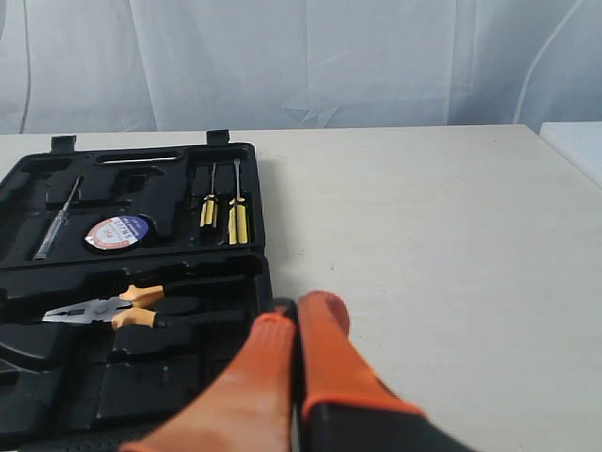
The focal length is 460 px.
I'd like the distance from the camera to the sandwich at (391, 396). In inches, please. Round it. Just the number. not in this picture
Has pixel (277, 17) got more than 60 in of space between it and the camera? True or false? false
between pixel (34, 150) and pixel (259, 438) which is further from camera pixel (34, 150)
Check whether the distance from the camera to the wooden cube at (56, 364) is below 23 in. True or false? not in frame
